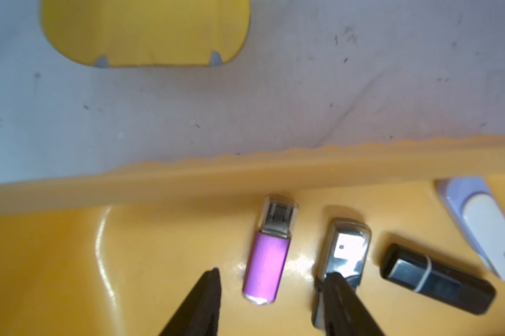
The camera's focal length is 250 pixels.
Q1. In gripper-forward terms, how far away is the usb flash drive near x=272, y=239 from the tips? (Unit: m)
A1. 0.022

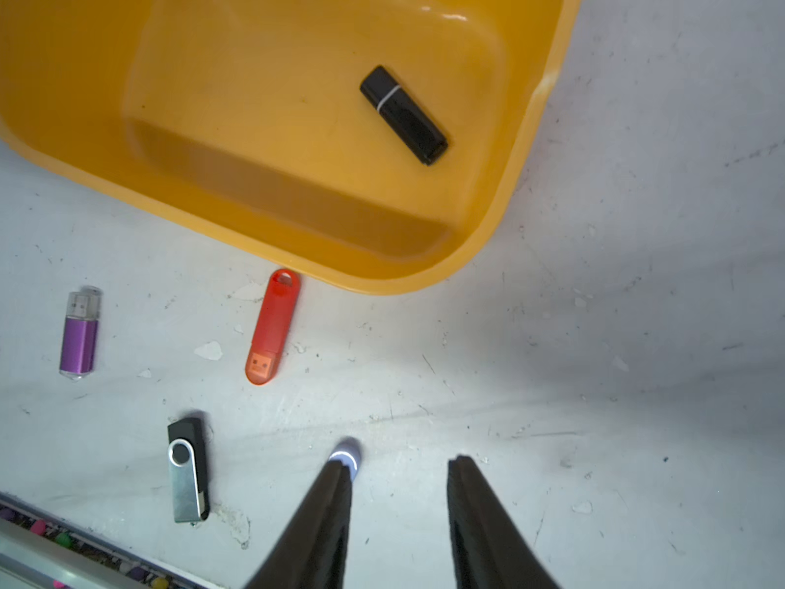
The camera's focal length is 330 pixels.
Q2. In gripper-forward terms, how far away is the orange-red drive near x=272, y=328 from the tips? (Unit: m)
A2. 0.098

